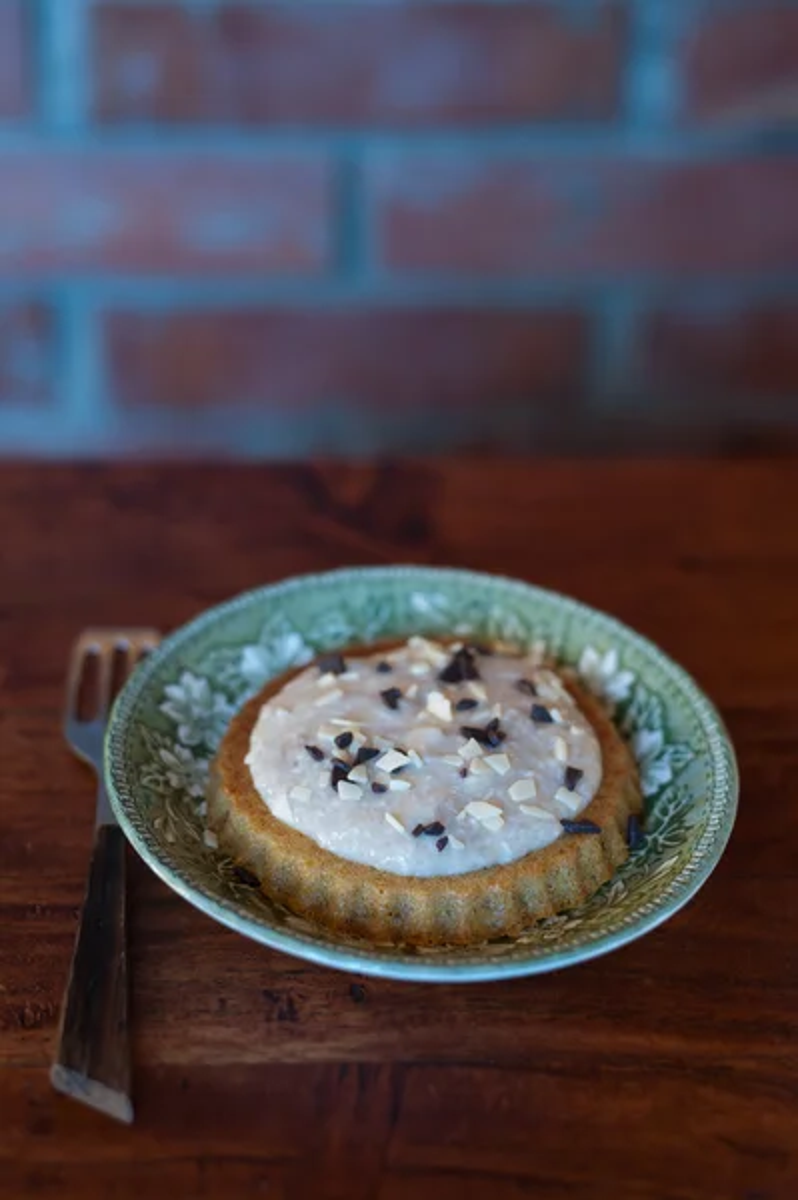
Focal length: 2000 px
The real-world width of the golden cake crust located at (413, 895) is close to 10 cm.
The true length of the red brick located at (345, 357), not its pixel size, is 23 cm.
The object referred to as the round tart located at (425, 791) is roughly 11 cm long.
